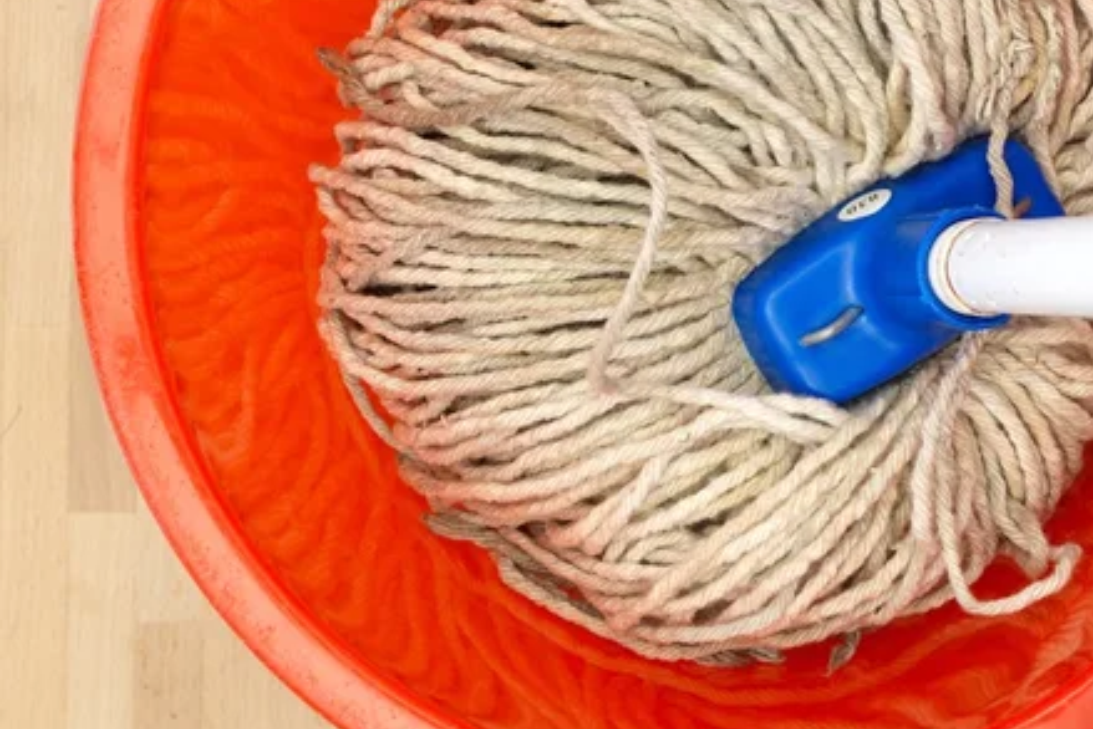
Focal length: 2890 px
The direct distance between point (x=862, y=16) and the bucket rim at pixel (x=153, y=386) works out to 19.1 cm.
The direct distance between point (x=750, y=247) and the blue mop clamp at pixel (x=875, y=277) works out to 5.1 cm.
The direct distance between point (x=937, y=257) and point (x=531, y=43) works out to 12.2 cm.
